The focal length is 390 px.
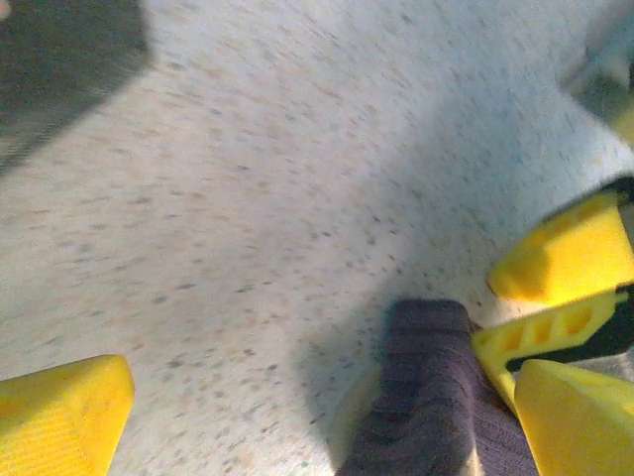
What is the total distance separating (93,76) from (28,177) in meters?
0.047

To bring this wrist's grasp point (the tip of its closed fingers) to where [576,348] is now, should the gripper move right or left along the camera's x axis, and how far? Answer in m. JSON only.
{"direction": "right", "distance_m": 0.072}

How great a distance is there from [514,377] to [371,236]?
7.9 centimetres

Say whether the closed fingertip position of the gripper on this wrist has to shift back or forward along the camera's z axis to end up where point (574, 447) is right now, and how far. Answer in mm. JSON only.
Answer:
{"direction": "back", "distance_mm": 21}

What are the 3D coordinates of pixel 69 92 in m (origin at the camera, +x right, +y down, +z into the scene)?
(-0.098, -0.057, 0.151)

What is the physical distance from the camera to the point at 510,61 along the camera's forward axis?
7.80 inches

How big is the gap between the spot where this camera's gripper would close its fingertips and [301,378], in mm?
76

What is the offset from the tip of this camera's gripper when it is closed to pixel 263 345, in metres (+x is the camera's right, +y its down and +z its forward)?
(-0.024, 0.011, 0.069)

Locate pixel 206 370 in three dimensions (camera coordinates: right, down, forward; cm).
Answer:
(-4.5, 5.4, 15.7)

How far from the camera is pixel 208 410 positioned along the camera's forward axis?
15.6 cm

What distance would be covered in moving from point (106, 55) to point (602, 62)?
16.9 centimetres

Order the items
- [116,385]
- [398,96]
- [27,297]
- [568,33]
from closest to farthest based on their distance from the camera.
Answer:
[116,385] → [27,297] → [398,96] → [568,33]

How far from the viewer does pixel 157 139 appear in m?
0.159

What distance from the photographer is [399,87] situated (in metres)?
0.184

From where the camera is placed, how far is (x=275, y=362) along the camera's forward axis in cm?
16.3

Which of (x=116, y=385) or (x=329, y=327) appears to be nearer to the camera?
(x=116, y=385)

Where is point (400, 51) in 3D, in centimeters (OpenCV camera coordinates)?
(4.1, -9.0, 18.5)

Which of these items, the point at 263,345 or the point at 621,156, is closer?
the point at 263,345

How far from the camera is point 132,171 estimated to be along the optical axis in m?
0.157

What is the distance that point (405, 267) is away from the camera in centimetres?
17.8

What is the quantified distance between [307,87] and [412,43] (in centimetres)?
5.9

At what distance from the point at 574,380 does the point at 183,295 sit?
133 mm

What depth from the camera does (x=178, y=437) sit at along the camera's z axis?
153 millimetres

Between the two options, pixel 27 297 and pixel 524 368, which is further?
pixel 27 297

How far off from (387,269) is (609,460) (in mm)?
115

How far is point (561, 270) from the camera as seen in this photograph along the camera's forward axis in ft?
0.525

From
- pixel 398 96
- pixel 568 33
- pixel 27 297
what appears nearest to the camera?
pixel 27 297
